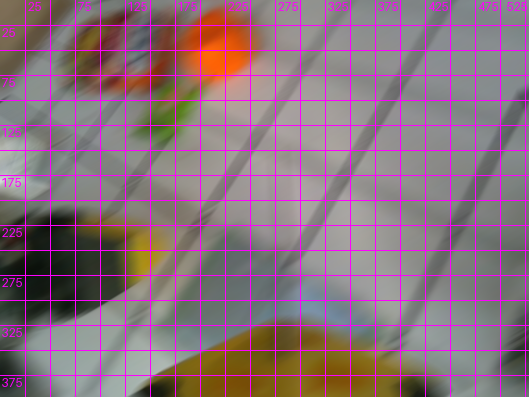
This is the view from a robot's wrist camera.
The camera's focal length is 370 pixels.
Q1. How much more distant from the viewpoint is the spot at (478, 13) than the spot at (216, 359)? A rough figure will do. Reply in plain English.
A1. Just about 268 mm.

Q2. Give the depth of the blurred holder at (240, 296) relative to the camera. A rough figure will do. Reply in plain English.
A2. Depth: 297 mm.

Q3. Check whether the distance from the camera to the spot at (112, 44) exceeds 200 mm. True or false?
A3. True.

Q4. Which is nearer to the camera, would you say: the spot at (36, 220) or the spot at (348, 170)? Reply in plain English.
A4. The spot at (36, 220) is closer.

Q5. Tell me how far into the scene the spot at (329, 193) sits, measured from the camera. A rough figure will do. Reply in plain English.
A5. It's about 318 mm away.

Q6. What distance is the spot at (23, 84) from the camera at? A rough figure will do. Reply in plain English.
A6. Approximately 528 mm.

